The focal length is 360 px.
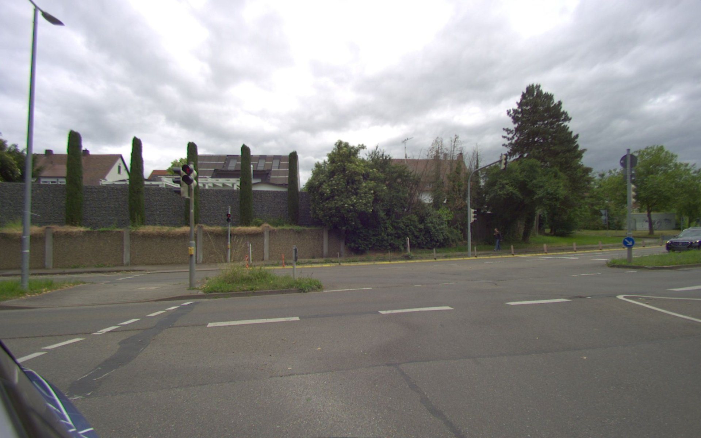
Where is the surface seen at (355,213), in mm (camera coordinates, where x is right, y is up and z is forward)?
(707, 274, 24203)

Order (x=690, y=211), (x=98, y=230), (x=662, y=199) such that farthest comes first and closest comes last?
(x=690, y=211) → (x=662, y=199) → (x=98, y=230)

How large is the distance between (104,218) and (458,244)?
26.4 meters

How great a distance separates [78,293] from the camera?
393 inches

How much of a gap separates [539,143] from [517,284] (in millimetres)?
31908

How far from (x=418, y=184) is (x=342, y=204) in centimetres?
761

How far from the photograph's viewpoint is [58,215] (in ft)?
77.2

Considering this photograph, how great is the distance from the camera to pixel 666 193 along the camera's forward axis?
50.2m

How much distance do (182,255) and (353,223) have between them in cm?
1093

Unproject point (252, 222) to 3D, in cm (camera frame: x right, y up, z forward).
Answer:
(-655, -29, 2567)

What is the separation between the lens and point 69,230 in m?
21.1

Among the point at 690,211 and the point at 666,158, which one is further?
the point at 690,211

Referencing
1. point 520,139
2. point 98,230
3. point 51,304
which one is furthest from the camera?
point 520,139

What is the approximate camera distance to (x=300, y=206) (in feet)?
91.0

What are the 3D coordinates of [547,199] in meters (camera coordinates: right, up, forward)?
(15.81, 1.41, 28.46)

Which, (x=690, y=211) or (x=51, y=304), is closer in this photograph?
(x=51, y=304)

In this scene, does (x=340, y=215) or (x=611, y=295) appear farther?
(x=340, y=215)

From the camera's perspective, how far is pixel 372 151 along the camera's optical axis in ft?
88.1

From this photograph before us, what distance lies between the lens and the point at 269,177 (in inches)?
1984

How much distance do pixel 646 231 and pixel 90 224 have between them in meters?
81.3

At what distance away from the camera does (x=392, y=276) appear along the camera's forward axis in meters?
13.1

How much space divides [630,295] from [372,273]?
8097mm

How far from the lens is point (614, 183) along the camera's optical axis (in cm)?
5538
